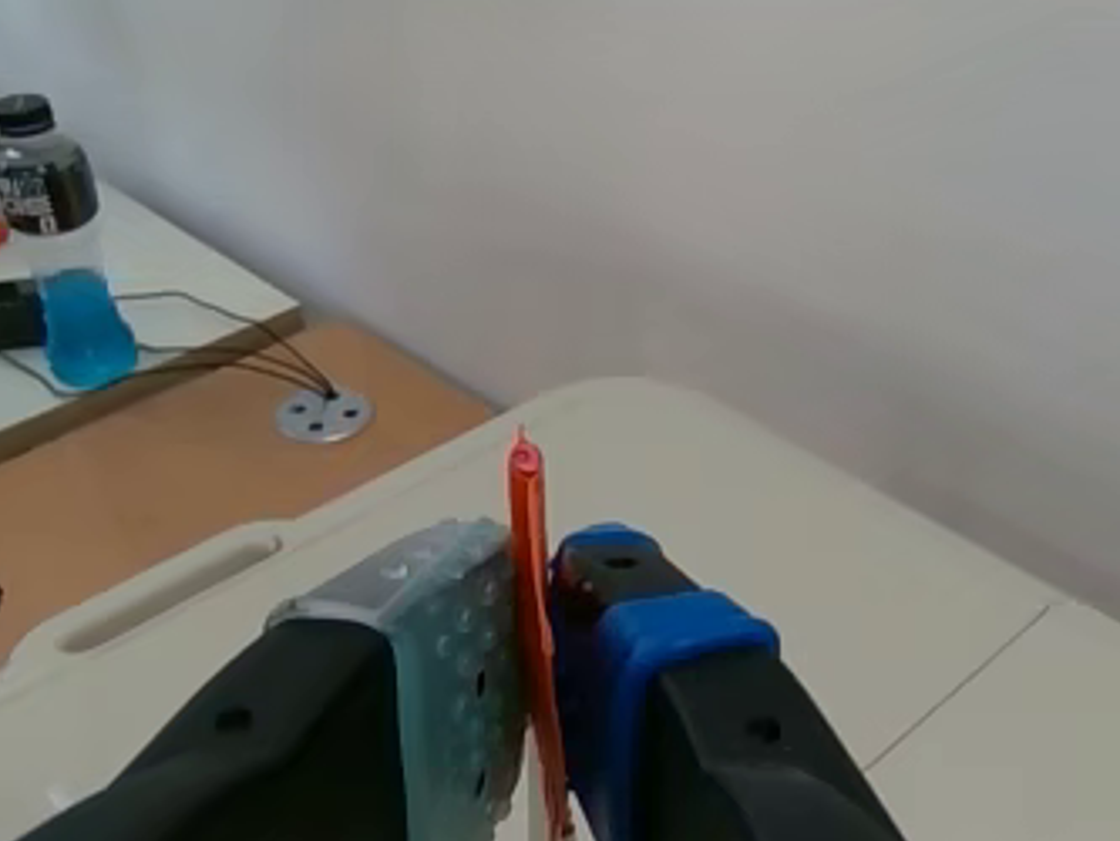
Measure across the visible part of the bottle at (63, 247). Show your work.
Physical span ≈ 22.7 cm
Opposite edges: (15, 94), (107, 383)
Span in the image = √((107 − 15)² + (383 − 94)²) = 303 px
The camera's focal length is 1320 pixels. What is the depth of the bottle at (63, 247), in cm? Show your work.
Distance from the camera = focal length × physical span ÷ span in the image = 1320 × 22.7 ÷ 303 = 98.9 cm
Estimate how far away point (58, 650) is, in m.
0.540
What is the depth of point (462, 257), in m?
0.988
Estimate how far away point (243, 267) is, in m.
1.207
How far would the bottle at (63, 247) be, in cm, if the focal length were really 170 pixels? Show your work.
Distance from the camera = focal length × physical span ÷ span in the image = 170 × 22.7 ÷ 303 = 12.7 cm
